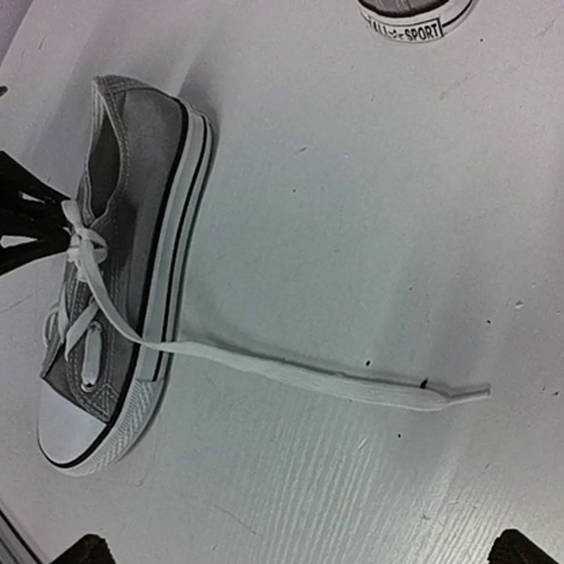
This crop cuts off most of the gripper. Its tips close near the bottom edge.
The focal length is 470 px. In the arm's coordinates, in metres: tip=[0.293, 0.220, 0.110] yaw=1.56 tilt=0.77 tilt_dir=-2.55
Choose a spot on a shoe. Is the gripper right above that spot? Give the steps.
Shoe: pixel (403, 21)
Where the gripper would land: (433, 475)
Offset right in the picture ≈ 0.010 m, ignoring height (the point only appears left of the landing spot because of the viewpoint)
Offset up in the picture ≈ 0.217 m
Picture right, in the arm's axes = (cos(yaw), sin(yaw)) = (cos(1.56), sin(1.56)) = (0.011, 1.000)
Picture up, in the arm's axes = (-sin(yaw), cos(yaw)) = (-1.000, 0.011)
Move = offset right × picture right + offset up × picture up = 0.010 × (0.011, 1.000) + 0.217 × (-1.000, 0.011) = (-0.217, 0.012) m
Target = tip + move = (0.293, 0.220) + (-0.217, 0.012) = (0.076, 0.232) m
Length of the move = √((-0.217)² + 0.012²) = 0.217 m
Lined up (within 0.02 m)? 0.217 ≥ 0.02, so no
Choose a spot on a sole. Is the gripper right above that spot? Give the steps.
Sole: pixel (144, 393)
Where the gripper would land: (433, 475)
Offset right in the picture ≈ -0.160 m
Offset up in the picture ≈ 0.037 m
Picture right, in the arm's axes = (cos(yaw), sin(yaw)) = (cos(1.56), sin(1.56)) = (0.011, 1.000)
Picture up, in the arm's axes = (-sin(yaw), cos(yaw)) = (-1.000, 0.011)
Move = offset right × picture right + offset up × picture up = -0.160 × (0.011, 1.000) + 0.037 × (-1.000, 0.011) = (-0.039, -0.160) m
Target = tip + move = (0.293, 0.220) + (-0.039, -0.160) = (0.254, 0.060) m
Length of the move = √((-0.039)² + (-0.160)²) = 0.165 m
Lined up (within 0.02 m)? 0.165 ≥ 0.02, so no
